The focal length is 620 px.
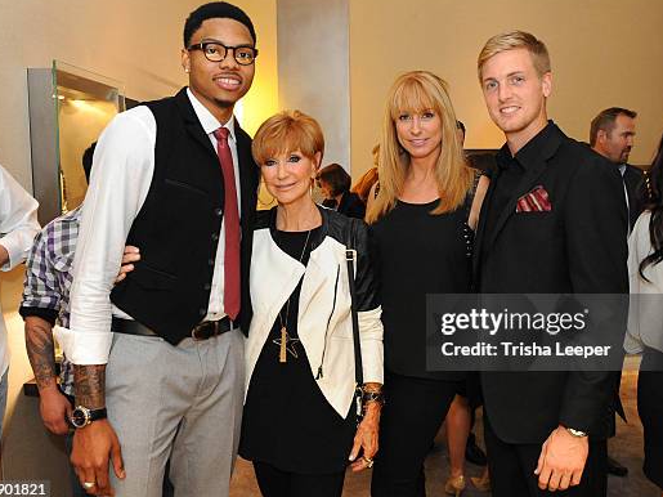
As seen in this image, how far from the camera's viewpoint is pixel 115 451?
1584 millimetres

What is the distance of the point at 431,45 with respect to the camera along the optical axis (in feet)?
21.1

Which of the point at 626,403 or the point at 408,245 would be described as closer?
the point at 408,245

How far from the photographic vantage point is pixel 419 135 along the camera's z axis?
6.97ft

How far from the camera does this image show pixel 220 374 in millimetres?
1763

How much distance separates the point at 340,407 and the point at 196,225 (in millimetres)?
688

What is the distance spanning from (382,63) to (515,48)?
4932mm

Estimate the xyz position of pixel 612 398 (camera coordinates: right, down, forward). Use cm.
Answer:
(74, 39, 161)

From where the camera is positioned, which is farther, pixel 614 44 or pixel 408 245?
pixel 614 44

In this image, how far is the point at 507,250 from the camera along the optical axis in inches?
65.6

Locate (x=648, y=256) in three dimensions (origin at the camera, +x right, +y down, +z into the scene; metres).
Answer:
(0.91, 0.02, 1.76)

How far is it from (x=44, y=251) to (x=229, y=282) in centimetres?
66

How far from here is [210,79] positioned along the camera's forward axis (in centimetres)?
170

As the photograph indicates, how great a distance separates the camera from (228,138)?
182cm

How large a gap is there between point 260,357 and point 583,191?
1.03 meters

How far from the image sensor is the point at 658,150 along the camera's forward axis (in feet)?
5.95

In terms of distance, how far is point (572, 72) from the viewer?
21.3ft

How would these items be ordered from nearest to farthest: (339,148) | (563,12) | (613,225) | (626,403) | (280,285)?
1. (613,225)
2. (280,285)
3. (626,403)
4. (339,148)
5. (563,12)

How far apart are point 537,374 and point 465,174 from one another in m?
0.77

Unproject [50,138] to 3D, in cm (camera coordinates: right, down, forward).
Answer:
(-118, -46, 264)

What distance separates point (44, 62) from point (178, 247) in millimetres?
1630

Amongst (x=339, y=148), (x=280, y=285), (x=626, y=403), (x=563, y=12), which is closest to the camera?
(x=280, y=285)
